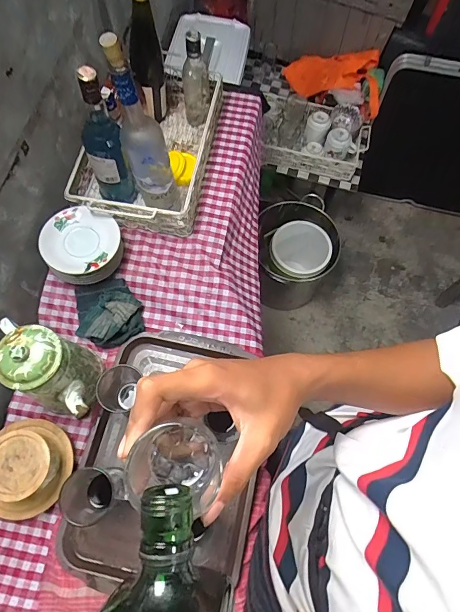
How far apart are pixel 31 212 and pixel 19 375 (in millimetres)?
326

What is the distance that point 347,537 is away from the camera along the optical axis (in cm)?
30.3

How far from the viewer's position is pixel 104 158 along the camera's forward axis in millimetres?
703

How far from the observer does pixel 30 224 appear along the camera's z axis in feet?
2.316

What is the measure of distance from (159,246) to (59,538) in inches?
22.10

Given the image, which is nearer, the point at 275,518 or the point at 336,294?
the point at 275,518

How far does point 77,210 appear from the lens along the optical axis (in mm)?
748

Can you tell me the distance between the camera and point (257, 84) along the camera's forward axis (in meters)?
1.474

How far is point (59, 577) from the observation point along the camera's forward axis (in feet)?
1.994

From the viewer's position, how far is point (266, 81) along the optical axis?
1455mm

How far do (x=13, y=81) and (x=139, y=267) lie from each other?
0.370m

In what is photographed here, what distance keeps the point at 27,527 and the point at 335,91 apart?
1507 millimetres

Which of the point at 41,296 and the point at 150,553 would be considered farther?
the point at 41,296

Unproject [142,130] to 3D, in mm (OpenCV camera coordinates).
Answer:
(-143, -289, 617)

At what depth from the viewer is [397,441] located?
0.364m

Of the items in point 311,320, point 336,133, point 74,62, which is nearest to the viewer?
point 74,62

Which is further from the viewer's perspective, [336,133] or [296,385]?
[336,133]

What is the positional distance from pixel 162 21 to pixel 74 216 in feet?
2.715

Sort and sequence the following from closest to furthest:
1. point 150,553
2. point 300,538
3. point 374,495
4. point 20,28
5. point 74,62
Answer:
1. point 150,553
2. point 374,495
3. point 300,538
4. point 20,28
5. point 74,62

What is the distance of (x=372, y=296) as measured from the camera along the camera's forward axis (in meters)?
1.621

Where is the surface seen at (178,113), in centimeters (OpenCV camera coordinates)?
(-12.9, -48.1, 93.8)

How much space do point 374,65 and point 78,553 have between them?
1.640m

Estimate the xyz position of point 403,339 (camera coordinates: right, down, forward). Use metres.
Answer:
(0.721, 0.140, 1.566)
